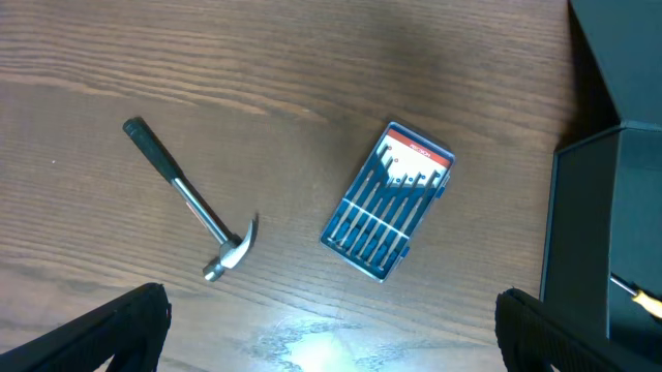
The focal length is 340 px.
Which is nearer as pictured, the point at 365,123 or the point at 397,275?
the point at 397,275

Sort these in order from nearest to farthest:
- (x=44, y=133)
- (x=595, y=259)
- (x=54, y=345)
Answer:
(x=54, y=345), (x=595, y=259), (x=44, y=133)

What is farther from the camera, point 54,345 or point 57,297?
point 57,297

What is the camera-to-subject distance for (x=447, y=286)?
0.30m

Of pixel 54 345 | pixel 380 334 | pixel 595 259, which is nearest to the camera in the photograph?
pixel 54 345

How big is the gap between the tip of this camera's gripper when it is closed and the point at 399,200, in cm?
22.0

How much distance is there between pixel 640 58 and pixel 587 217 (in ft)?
0.46

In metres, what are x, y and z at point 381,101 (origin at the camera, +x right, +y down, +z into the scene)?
(0.047, -0.083, 0.329)

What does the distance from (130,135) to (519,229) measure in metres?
0.38

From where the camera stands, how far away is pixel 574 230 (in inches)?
10.26

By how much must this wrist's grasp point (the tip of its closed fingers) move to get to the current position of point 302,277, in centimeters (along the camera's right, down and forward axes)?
(-2.8, 5.0, 21.5)

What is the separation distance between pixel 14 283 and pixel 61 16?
0.29 m

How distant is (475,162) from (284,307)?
0.728 ft

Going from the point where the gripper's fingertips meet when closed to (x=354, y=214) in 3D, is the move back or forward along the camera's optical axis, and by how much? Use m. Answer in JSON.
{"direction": "forward", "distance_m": 0.210}

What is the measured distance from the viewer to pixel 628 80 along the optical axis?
25.2 centimetres

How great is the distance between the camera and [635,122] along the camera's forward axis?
22.9 centimetres

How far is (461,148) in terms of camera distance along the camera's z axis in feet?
1.04

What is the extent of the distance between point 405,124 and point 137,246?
11.31 inches

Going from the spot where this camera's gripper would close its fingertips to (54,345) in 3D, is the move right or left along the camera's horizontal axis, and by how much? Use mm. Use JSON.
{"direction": "left", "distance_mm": 50}

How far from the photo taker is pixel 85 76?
1.172ft

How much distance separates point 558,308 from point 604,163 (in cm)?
11.8

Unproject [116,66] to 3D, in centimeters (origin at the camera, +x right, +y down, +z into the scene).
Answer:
(-23.2, -12.9, 35.6)

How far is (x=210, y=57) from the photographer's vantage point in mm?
350

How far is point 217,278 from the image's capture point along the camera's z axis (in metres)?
0.32

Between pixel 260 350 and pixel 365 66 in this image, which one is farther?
pixel 365 66

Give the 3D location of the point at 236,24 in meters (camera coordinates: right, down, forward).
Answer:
(-0.103, -0.172, 0.353)

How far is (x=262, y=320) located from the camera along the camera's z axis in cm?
30.8
